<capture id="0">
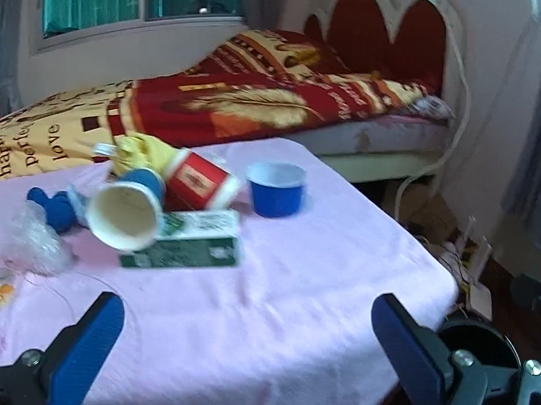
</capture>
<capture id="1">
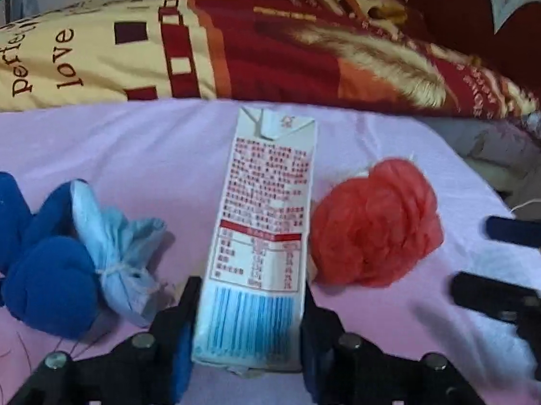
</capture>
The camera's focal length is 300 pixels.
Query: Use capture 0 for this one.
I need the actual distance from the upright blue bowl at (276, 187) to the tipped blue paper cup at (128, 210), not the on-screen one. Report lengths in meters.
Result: About 0.174 m apart.
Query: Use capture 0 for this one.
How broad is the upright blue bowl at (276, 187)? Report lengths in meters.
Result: Approximately 0.069 m.
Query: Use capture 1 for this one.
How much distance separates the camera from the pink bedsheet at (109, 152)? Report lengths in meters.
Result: Looks like 0.248 m.
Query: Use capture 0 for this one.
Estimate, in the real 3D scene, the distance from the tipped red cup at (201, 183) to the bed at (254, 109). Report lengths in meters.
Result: About 0.426 m, straight-line.
